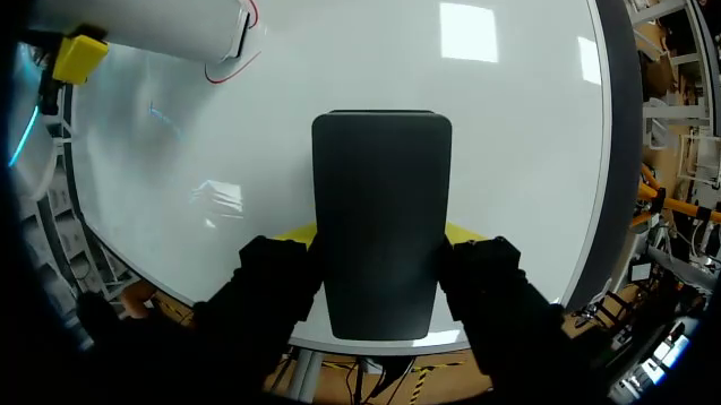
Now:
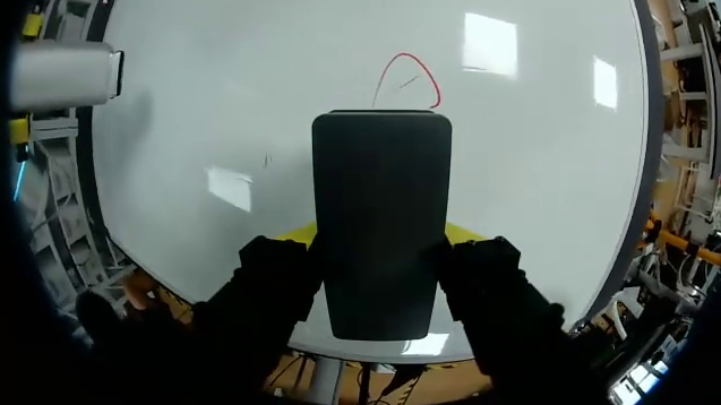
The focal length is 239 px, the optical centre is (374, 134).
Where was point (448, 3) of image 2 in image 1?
out of view
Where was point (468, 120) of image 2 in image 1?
[282, 29]
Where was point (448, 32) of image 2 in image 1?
out of view
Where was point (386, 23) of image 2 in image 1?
out of view
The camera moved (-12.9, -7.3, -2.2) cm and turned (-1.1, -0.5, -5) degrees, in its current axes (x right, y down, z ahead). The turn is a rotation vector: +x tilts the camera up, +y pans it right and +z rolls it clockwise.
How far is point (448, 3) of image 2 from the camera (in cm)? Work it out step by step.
Same point in image 1: out of view, so can't triangulate
Depth ≈ 16.6 cm
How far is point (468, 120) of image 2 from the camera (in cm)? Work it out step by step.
Same point in image 1: (282, 29)
Lens distortion: too large to triangulate
Depth ≈ 17.2 cm
